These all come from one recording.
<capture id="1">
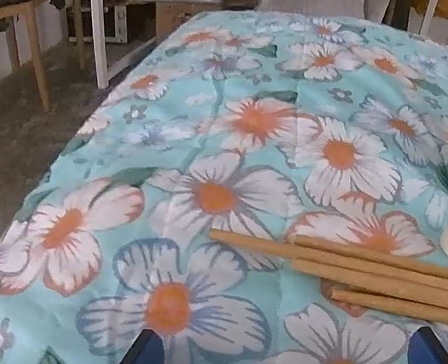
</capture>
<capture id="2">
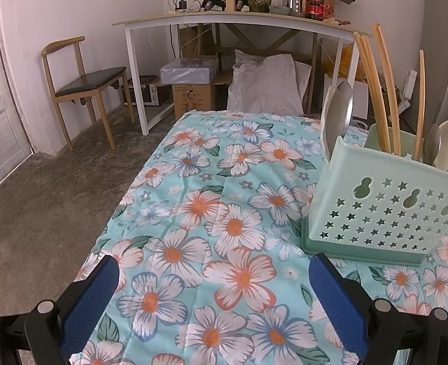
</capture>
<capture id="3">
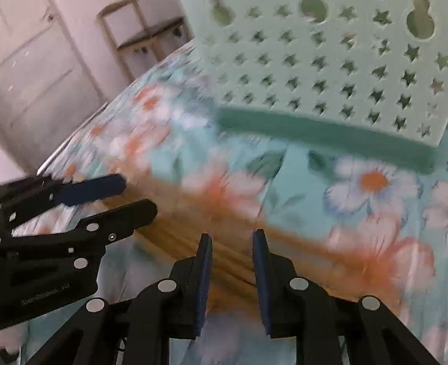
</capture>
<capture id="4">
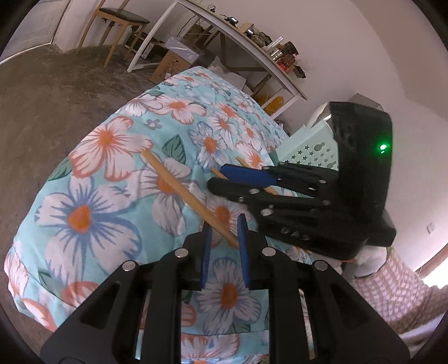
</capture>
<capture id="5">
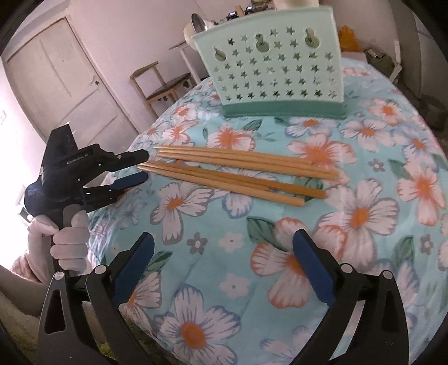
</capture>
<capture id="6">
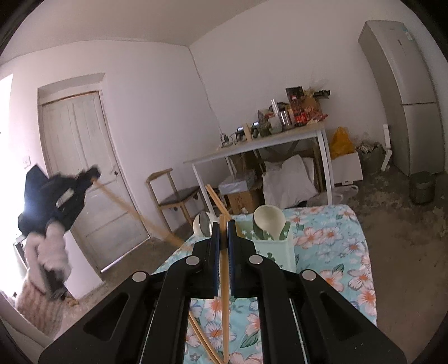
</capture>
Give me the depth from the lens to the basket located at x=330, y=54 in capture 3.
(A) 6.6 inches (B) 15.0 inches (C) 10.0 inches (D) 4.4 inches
(D)
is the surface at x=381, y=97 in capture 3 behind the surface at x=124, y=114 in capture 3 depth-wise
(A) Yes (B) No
(B)
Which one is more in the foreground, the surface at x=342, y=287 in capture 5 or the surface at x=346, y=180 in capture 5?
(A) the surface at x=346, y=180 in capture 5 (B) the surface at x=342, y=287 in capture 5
(B)
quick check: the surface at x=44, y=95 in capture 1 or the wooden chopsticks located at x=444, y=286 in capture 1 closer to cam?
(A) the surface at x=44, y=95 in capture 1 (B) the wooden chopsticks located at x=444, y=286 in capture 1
(B)
